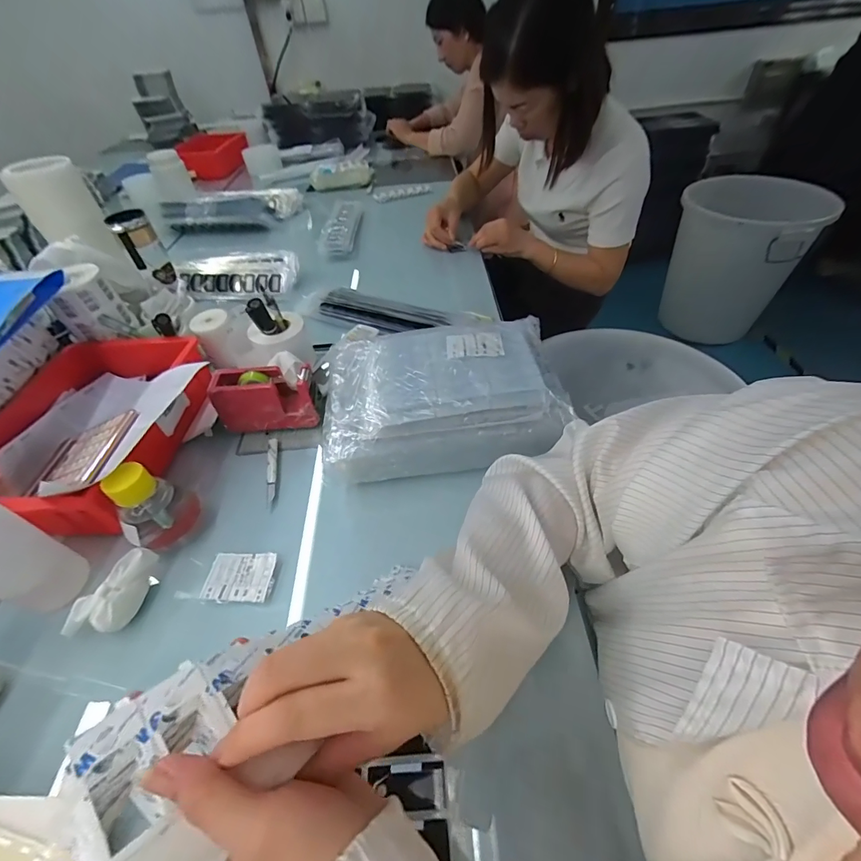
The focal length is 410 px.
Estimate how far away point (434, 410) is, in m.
0.475
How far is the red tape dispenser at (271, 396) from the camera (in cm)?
55.4
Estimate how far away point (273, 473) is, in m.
0.520
